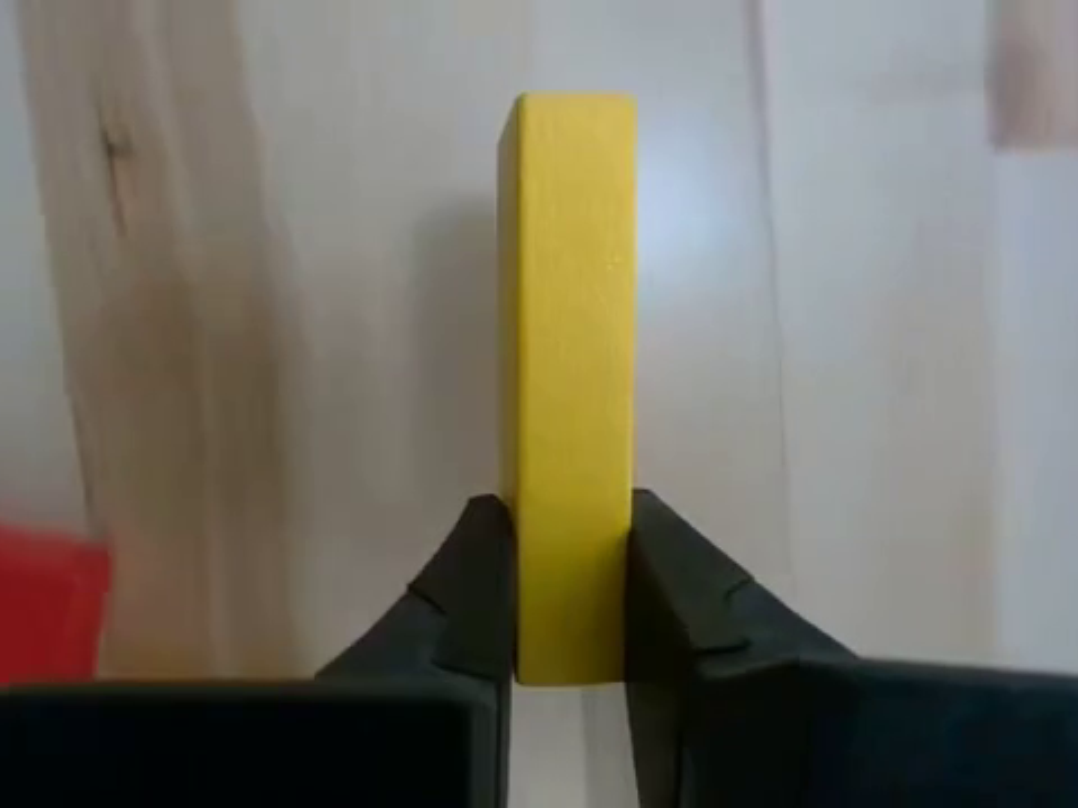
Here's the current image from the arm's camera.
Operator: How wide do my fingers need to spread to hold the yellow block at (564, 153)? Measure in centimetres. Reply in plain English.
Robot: For the yellow block at (564, 153), the width is 1.5 centimetres.
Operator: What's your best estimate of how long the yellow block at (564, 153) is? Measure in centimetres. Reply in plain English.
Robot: In the real world, the longest dimension of the yellow block at (564, 153) is about 7.1 centimetres.
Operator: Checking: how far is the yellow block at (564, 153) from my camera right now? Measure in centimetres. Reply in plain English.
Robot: The yellow block at (564, 153) has a depth from the camera of 8.6 centimetres.
